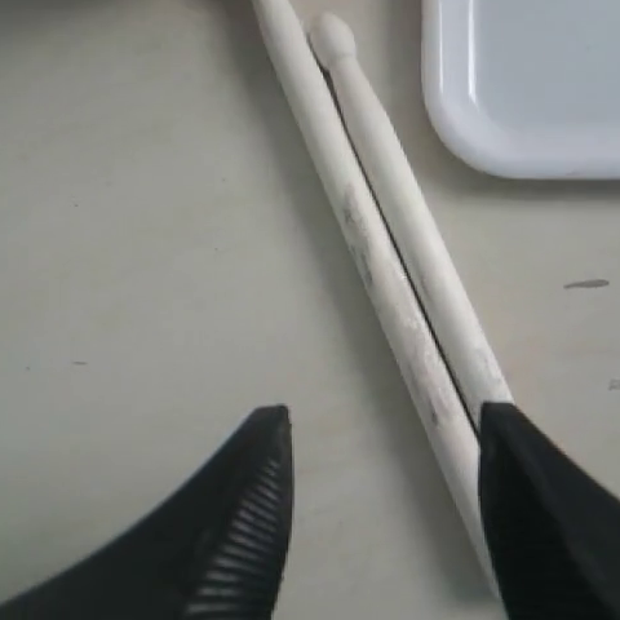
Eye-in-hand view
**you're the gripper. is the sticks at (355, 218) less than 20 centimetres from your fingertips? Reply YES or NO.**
YES

